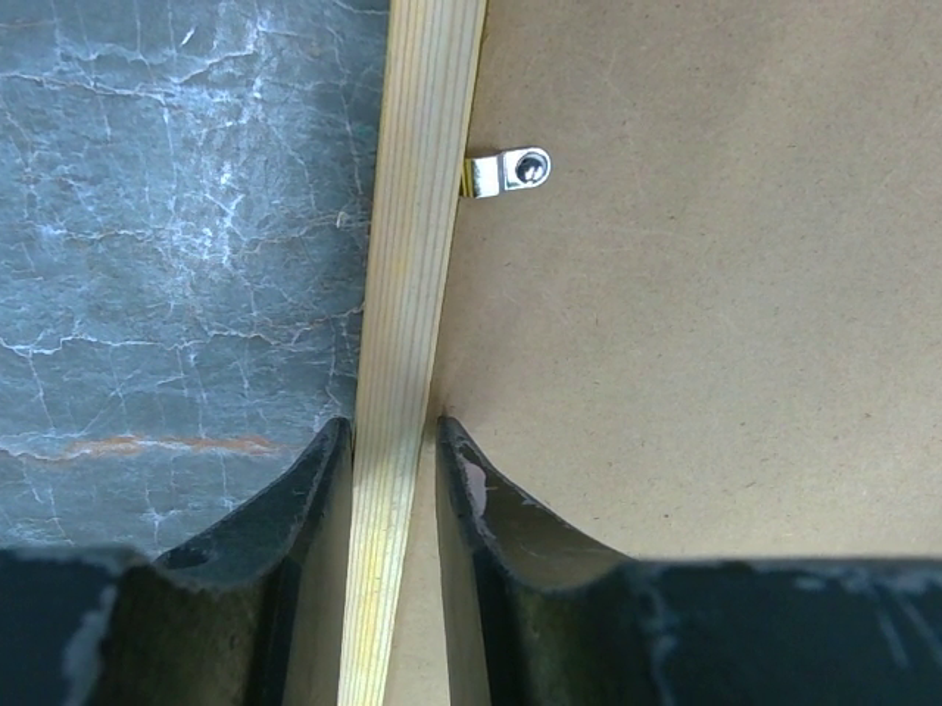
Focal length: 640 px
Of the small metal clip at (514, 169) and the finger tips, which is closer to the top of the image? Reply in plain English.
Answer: The small metal clip at (514, 169) is closer to the top edge than the finger tips.
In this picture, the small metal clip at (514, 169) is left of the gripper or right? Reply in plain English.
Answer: For alignment with the small metal clip at (514, 169), the direction of travel is right.
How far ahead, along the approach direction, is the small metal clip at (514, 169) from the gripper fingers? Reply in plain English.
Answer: Looking down the gripper's axis, the fingertips are behind the small metal clip at (514, 169) by 2.9 cm.
